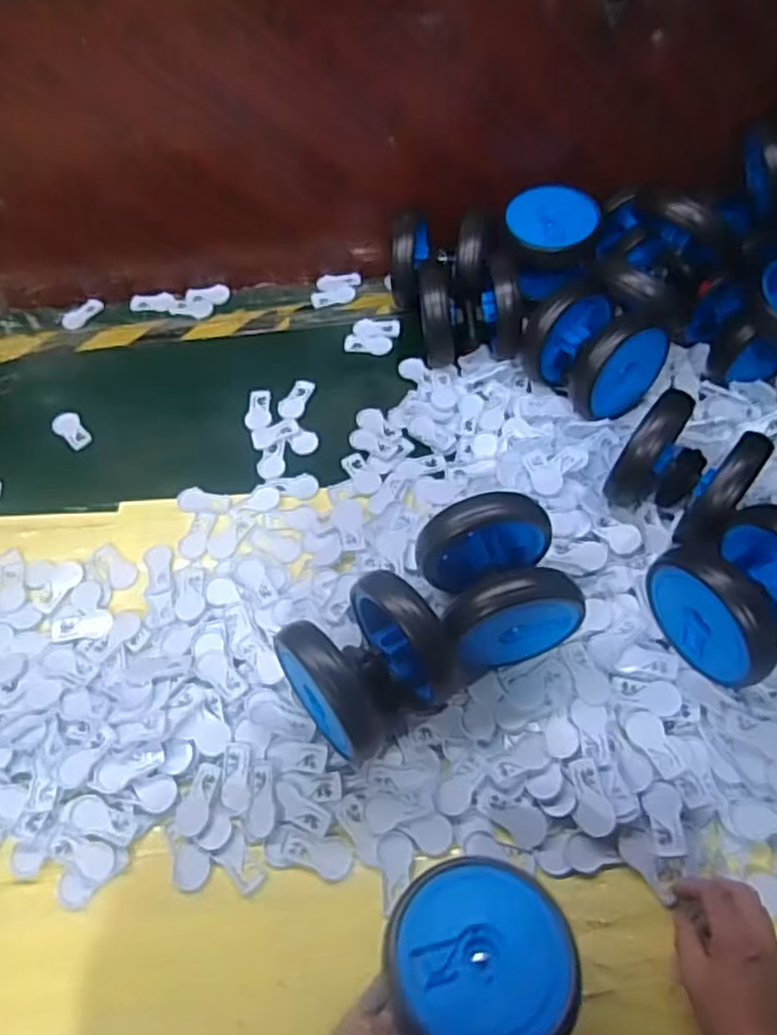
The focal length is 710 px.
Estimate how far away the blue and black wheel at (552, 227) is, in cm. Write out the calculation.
Edge pixels: (503, 220), (601, 220)
Physical size ≈ 13.0 cm
Apparent size = 601 − 503 = 98 px
Depth = focal length × physical size ÷ apparent size = 710 × 13.0 ÷ 98 = 94.2 cm
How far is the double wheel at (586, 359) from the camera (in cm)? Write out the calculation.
Edge pixels: (532, 314), (649, 389)
Physical size ≈ 16.7 cm
Apparent size = √((649 − 532)² + (389 − 314)²) = 139 px
Depth = focal length × physical size ÷ apparent size = 710 × 16.7 ÷ 139 = 85.3 cm
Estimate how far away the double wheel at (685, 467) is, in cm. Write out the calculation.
Edge pixels: (684, 391), (620, 507)
Physical size ≈ 13.9 cm
Apparent size = √((684 − 620)² + (507 − 391)²) = 132 px
Depth = focal length × physical size ÷ apparent size = 710 × 13.9 ÷ 132 = 74.8 cm
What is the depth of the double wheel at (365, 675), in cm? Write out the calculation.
Edge pixels: (302, 708), (440, 619)
Physical size ≈ 14.8 cm
Apparent size = √((440 − 302)² + (708 − 619)²) = 164 px
Depth = focal length × physical size ÷ apparent size = 710 × 14.8 ÷ 164 = 64.1 cm
